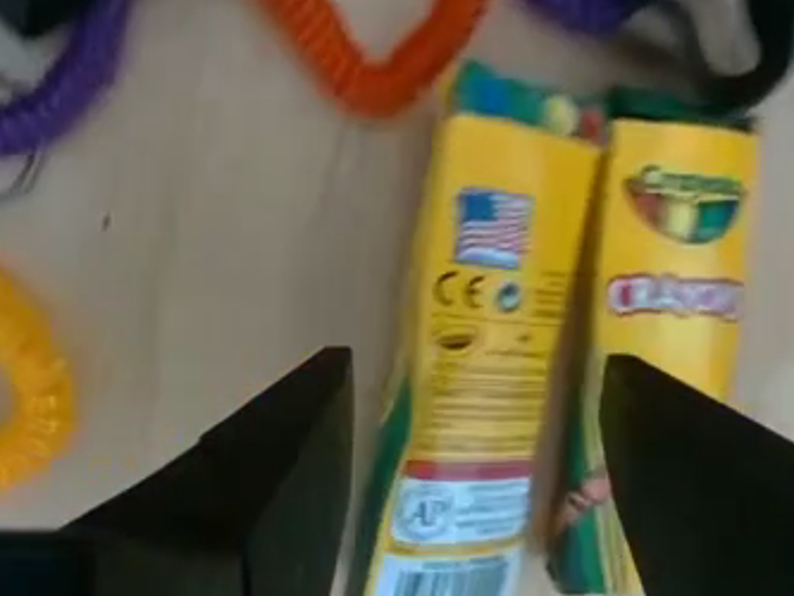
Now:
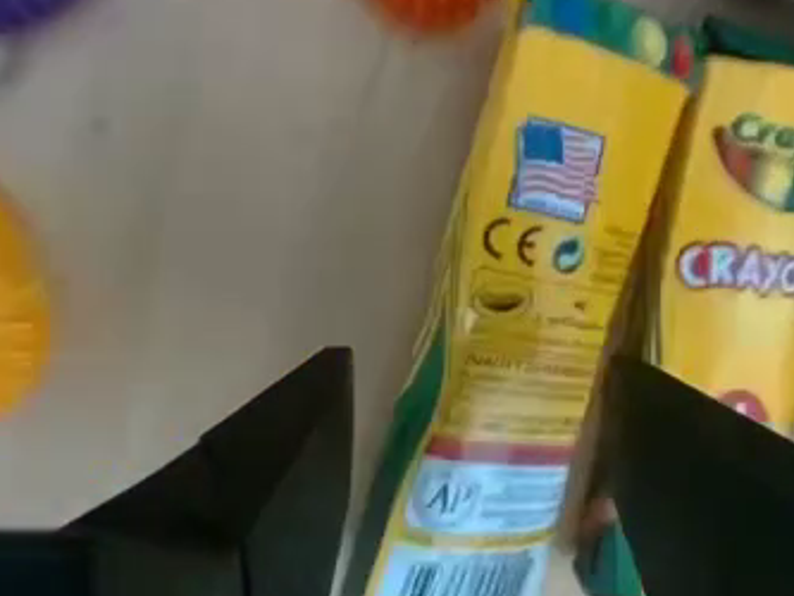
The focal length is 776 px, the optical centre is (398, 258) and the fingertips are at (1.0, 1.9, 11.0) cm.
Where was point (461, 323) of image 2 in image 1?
[423, 362]
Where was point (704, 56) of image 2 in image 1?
[611, 120]
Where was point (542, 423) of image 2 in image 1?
[503, 442]
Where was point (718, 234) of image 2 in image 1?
[637, 268]
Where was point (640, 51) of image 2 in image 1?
[553, 123]
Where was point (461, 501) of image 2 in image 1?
[438, 515]
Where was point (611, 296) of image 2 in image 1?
[551, 328]
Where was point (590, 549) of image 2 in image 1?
[558, 549]
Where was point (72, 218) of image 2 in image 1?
[86, 302]
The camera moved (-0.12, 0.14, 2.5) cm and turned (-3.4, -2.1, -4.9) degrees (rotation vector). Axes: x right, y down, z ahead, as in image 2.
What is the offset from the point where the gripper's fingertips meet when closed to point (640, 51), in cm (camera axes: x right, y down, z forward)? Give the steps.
Match in image 1: (553, 123)
Lens distortion: small
With the camera's turn undone = (553, 123) rotated by (3.4, 2.1, 4.9) degrees = (598, 89)
Shift in x = 598 - 640 = -42 px
Pixels from centre = 598 - 398 = 200 px
Depth = (focal length · move right - pixels from centre · move ahead) / shift = (776 · (-0.12) - 200 · 2.5) / (-42) = (-93.12 - 500) / (-42) = -593.12 / (-42) = 14.1 cm
Right of the camera = (x - centre x) · depth / focal length = (640 - 398) · 14.1 / 776 = 4.4 cm
Down from the camera = (y - centre y) · depth / focal length = (51 - 258) · 14.1 / 776 = -3.8 cm
Offset = (right, down, depth) - fingertips = (4.4, -3.8, 14.1) - (1.0, 1.9, 11.0) = (3.4, -5.7, 3.1) cm
Would the fingertips close on that exact spot? no
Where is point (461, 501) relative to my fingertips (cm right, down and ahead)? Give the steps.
Match in image 1: (438, 515)
Lens distortion: small
With the camera's turn undone = (438, 515) rotated by (3.4, 2.1, 4.9) degrees = (446, 469)
Shift in y = 469 - 501 = -32 px
Pixels from centre = 469 - 258 = 211 px
Depth = (focal length · move down - pixels from centre · move ahead) / shift = (776 · 0.14 - 211 · 2.5) / (-32) = (108.64 - 527.5) / (-32) = -418.86 / (-32) = 13.1 cm
Right of the camera = (x - centre x) · depth / focal length = (461 - 398) · 13.1 / 776 = 1.1 cm
Down from the camera = (y - centre y) · depth / focal length = (501 - 258) · 13.1 / 776 = 4.1 cm
Offset = (right, down, depth) - fingertips = (1.1, 4.1, 13.1) - (1.0, 1.9, 11.0) = (0.1, 2.2, 2.1) cm
Would the fingertips close on that exact spot? no
